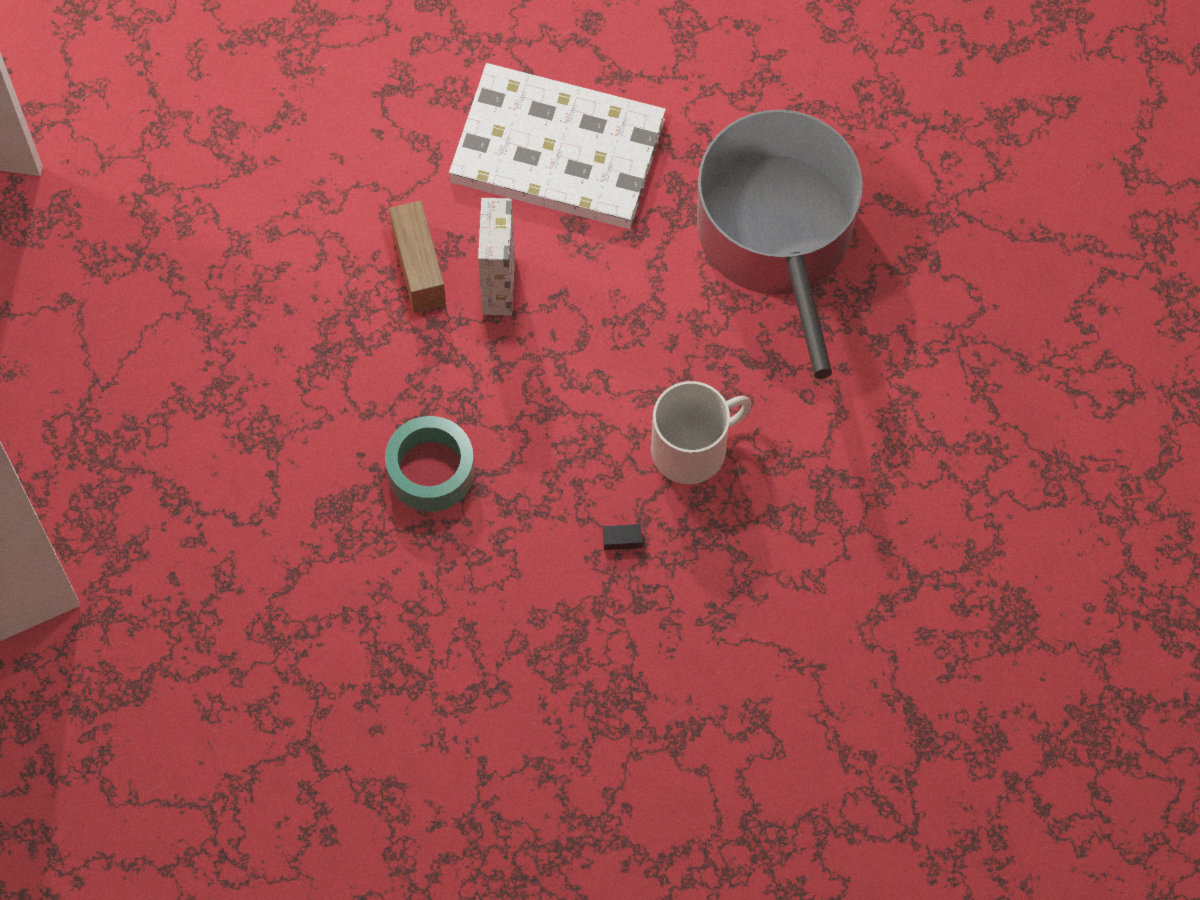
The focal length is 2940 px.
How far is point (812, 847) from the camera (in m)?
3.39
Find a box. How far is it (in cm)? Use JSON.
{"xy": [496, 256], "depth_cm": 348.8}
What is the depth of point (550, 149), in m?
3.69
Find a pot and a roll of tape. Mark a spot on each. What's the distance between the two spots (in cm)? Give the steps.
Pot: pixel (780, 209), depth ≈ 368.9 cm
Roll of tape: pixel (426, 434), depth ≈ 355.1 cm
Difference in the image plane ≈ 52.0 cm
Depth difference = 368.9 − 355.1 = 13.8 cm
Straight-line distance = √(difference in the image plane² + depth difference²) = √(52.0² + 13.8²) = 53.8 cm
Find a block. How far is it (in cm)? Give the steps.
Position in the image: (417, 256)
Opposite edges: (404, 204), (431, 308)
Apparent size = √((431 − 404)² + (308 − 204)²) = 107 px
Actual size ≈ 13.2 cm
Depth = focal length × actual size ÷ apparent size = 2940 × 13.2 ÷ 107 = 362.7 cm
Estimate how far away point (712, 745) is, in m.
3.44
